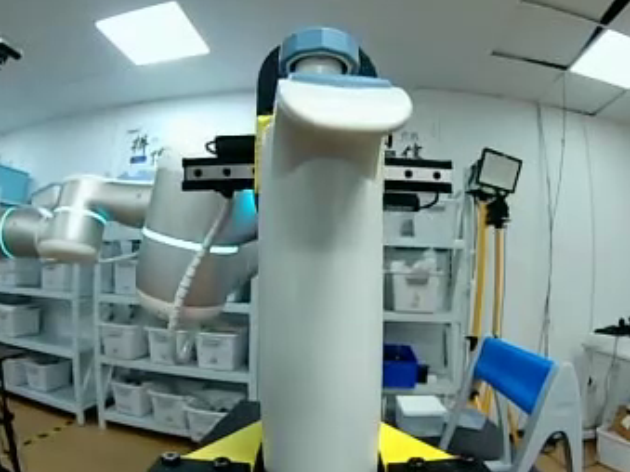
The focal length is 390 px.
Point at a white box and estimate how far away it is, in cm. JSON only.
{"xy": [222, 348], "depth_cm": 228.7}
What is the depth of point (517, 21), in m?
1.690
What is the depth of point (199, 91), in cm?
285.6
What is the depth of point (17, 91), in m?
2.332
